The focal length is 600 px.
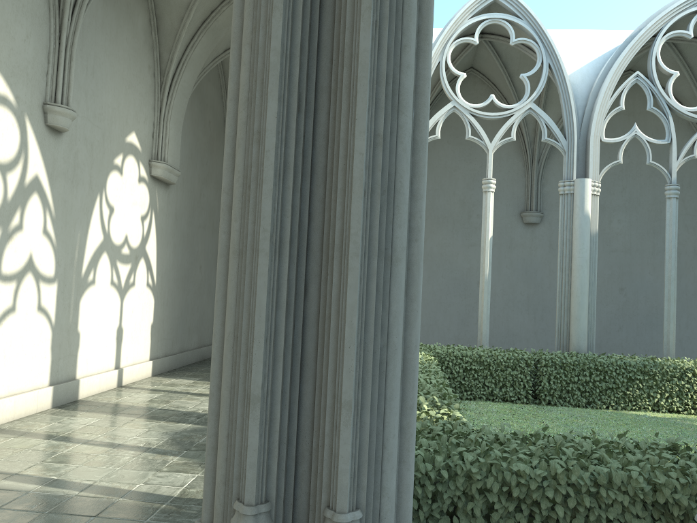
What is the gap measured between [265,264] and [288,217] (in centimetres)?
25

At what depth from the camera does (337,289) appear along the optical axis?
278cm

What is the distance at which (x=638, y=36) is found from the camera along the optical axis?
1118 centimetres

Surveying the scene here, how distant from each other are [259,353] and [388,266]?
0.72 meters

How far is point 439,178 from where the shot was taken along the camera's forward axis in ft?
51.4

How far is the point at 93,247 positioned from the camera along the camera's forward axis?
368 inches

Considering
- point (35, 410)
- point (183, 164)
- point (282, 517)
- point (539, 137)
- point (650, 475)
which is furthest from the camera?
point (539, 137)

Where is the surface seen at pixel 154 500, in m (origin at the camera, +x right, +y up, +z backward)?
(-1.59, -1.95, -4.94)

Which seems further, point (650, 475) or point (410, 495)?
point (650, 475)

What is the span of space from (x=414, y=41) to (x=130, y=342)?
9.20 m

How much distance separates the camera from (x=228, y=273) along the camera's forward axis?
3049mm

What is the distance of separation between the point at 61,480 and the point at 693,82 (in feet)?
49.6

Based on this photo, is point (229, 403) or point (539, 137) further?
point (539, 137)

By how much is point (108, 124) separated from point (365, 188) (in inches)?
320

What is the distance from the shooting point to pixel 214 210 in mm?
15212

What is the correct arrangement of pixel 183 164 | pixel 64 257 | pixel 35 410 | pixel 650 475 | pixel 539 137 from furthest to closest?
pixel 539 137 → pixel 183 164 → pixel 64 257 → pixel 35 410 → pixel 650 475

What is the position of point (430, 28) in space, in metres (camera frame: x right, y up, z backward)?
(0.41, 1.17, -3.05)

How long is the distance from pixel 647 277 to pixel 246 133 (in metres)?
14.5

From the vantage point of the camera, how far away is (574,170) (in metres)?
11.1

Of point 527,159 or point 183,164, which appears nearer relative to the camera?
point 183,164

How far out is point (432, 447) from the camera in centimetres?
330

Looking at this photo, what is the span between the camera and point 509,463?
3430 millimetres

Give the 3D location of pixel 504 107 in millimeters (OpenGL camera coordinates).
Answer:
(2959, 2908, -11435)
